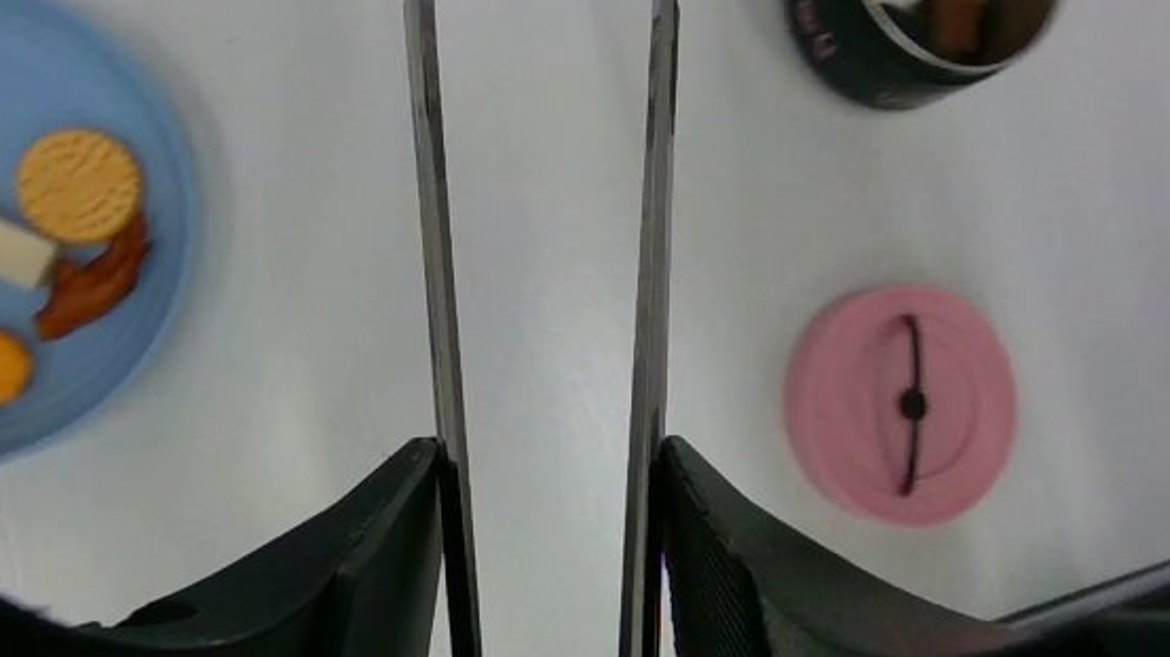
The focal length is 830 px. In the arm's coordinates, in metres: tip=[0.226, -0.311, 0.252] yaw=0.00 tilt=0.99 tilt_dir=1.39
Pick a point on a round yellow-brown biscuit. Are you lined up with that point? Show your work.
Round yellow-brown biscuit: at (77, 176)
Spot straight below the gripper: (419, 441)
Offset right in the image ≈ -0.144 m
Offset up in the image ≈ 0.109 m
Image right, in the arm's axes = (cos(yaw), sin(yaw)) = (cos(0.00), sin(0.00)) = (1.000, 0.000)
Image up, in the arm's axes = (-sin(yaw), cos(yaw)) = (0.000, 1.000)
Move = offset right × image right + offset up × image up = -0.144 × (1.000, 0.000) + 0.109 × (0.000, 1.000) = (-0.144, 0.109) m
Target = tip + move = (0.226, -0.311) + (-0.144, 0.109) = (0.082, -0.202) m
Distance to move = √((-0.144)² + 0.109²) = 0.181 m
Lined up (within 0.02 m)? 0.181 ≥ 0.02, so no
